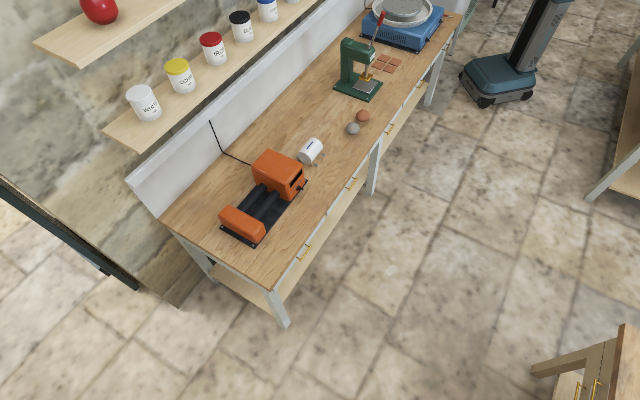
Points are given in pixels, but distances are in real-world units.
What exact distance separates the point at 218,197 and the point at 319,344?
1147 millimetres

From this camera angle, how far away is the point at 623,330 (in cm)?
138.1

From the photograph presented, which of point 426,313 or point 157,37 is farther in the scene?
point 426,313

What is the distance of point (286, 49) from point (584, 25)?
3975 mm

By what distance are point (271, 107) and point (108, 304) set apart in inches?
69.08

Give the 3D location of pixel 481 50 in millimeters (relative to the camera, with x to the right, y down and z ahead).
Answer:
(1781, -1649, 3833)

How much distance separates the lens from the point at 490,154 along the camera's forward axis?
9.905 ft

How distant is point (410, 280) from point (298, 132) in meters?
1.281

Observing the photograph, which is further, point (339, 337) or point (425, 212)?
point (425, 212)

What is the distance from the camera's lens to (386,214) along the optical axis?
2721 millimetres

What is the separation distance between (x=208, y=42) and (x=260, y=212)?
75.1 cm

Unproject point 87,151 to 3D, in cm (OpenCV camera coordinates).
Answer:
(-88.4, -18.4, 132.1)

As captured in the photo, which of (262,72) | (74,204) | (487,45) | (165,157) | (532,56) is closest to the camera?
(74,204)

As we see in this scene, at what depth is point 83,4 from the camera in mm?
968

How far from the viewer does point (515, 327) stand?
7.313 ft

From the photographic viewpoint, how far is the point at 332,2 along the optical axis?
2233mm

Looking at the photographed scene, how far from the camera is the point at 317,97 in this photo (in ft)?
7.177

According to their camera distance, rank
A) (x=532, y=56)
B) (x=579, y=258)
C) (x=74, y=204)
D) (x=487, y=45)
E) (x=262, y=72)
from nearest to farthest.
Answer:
(x=74, y=204), (x=262, y=72), (x=579, y=258), (x=532, y=56), (x=487, y=45)

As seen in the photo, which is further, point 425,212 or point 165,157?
point 425,212

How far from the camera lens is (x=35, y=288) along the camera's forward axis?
2.479 meters

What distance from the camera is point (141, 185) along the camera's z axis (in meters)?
1.554

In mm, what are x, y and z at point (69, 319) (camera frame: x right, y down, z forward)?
(-1694, 808, 2350)

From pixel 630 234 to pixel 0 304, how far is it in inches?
178.81
